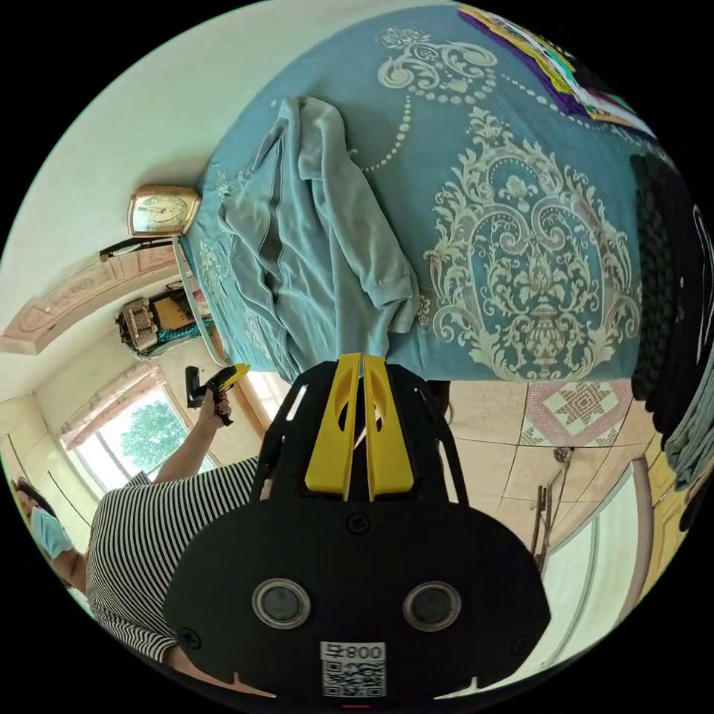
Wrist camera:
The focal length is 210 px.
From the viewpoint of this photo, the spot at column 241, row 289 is 740 millimeters away.
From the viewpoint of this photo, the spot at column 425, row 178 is 280 millimeters away.
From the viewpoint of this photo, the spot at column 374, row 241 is 383 millimeters away.
